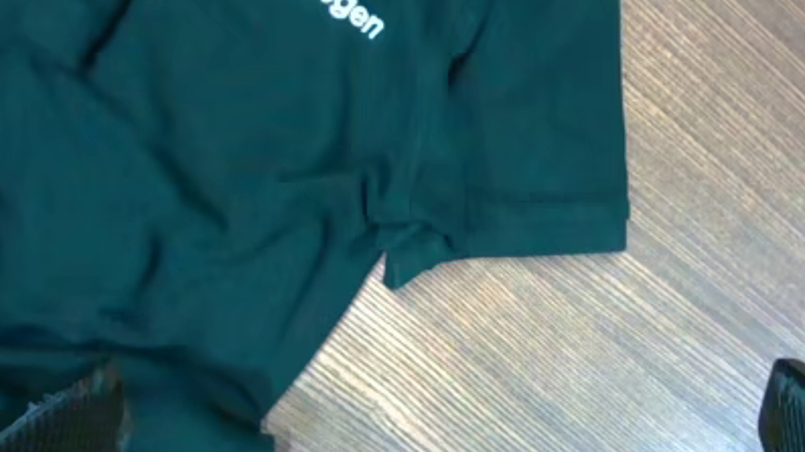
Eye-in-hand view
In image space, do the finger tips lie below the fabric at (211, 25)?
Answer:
Yes.
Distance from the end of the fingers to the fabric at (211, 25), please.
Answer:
The Euclidean distance from the gripper fingertips to the fabric at (211, 25) is 23.0 cm.
